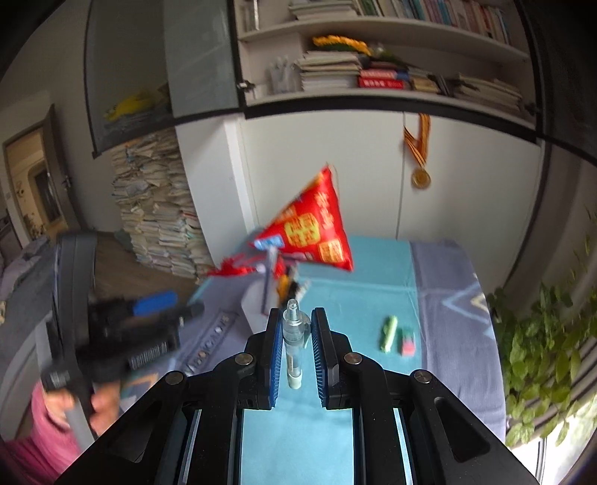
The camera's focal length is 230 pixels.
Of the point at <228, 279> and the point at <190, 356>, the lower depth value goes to the point at <190, 356>.
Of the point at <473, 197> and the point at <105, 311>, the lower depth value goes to the point at <105, 311>.
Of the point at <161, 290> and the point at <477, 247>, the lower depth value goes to the point at <477, 247>.
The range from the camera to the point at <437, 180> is 581 mm.
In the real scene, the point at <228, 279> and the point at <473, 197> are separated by 755 mm, point to point.
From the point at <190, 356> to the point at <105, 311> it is 197 mm.
